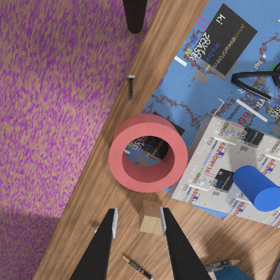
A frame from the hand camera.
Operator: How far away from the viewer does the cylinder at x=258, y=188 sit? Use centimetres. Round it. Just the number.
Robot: 24
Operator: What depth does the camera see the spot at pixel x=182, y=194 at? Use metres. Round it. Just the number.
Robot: 0.30
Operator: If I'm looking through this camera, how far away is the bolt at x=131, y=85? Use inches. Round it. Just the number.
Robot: 10
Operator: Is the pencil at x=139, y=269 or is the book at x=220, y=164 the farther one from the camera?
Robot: pencil
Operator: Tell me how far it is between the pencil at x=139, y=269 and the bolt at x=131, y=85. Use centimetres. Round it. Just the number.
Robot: 41
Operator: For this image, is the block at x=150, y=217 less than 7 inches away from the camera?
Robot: no
